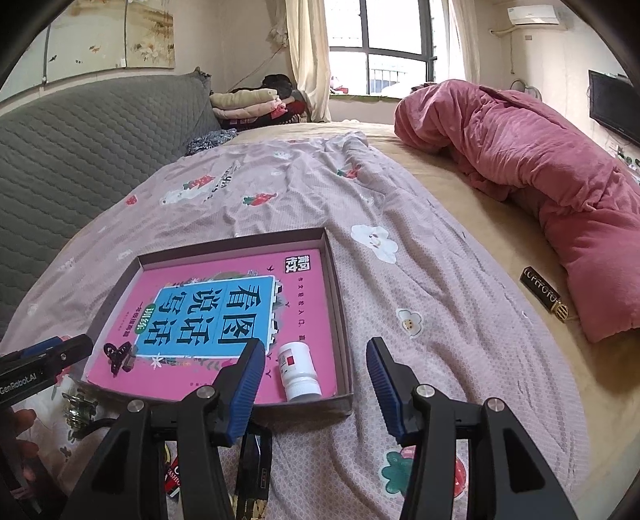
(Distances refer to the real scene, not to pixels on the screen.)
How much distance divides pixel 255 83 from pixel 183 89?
1298 mm

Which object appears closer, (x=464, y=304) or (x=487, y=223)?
(x=464, y=304)

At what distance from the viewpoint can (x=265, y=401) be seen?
16.9cm

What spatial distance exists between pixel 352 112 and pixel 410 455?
2949mm

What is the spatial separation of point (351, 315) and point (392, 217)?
0.736 feet

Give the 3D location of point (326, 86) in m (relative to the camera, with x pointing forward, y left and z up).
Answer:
(2.028, -0.065, 1.737)

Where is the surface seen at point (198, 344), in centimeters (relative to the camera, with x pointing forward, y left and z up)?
(21.4, 12.1, -8.2)

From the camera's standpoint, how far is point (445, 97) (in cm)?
55.7

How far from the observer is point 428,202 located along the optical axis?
469 millimetres

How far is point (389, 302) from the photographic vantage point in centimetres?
24.8

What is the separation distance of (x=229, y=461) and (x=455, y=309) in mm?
258

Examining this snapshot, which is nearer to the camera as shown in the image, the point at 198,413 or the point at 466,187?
the point at 198,413

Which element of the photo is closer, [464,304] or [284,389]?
[284,389]

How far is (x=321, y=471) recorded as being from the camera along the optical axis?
0.129 m

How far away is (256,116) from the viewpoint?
1585 mm

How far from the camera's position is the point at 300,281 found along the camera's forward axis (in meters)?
0.281

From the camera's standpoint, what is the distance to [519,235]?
37.6cm
